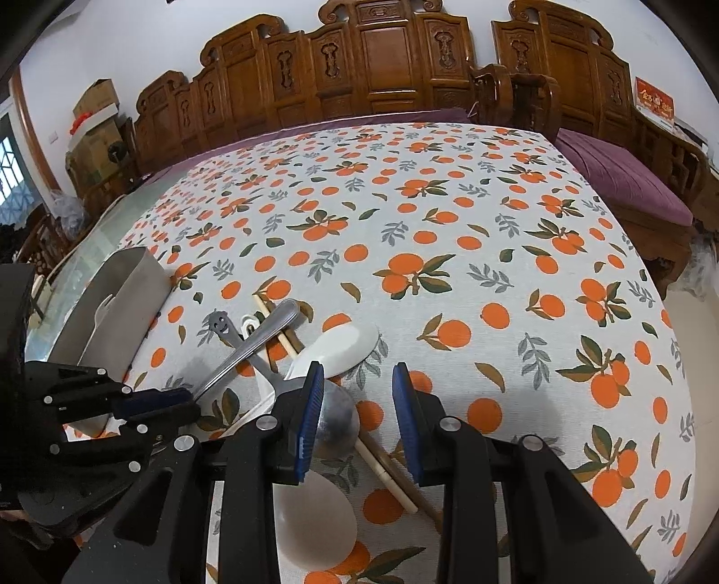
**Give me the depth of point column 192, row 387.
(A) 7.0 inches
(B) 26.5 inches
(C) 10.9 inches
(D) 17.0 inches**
(A)

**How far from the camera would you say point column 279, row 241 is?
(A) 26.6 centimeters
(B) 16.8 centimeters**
(A)

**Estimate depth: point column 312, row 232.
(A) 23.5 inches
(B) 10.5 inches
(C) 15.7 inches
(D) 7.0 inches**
(B)

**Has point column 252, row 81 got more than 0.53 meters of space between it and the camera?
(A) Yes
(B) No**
(A)

